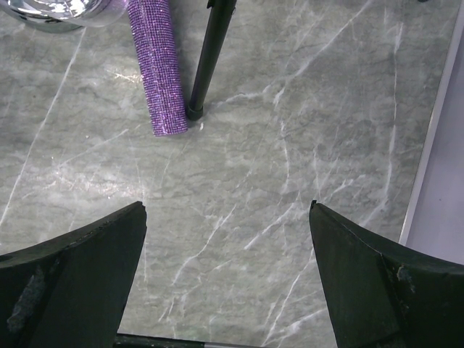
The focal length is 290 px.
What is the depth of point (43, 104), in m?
0.312
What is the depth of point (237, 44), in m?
0.306
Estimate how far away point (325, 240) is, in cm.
12.2
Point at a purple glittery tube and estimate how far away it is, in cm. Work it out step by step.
Location: (148, 14)
Edge pixels: (139, 69), (177, 63)
Size in the image = sqrt((177 - 139)^2 + (69 - 63)^2) = 38 px
True size ≈ 3.7 cm
Distance = focal length * true size / size in the image = 290 * 3.7 / 38 = 28.2 cm
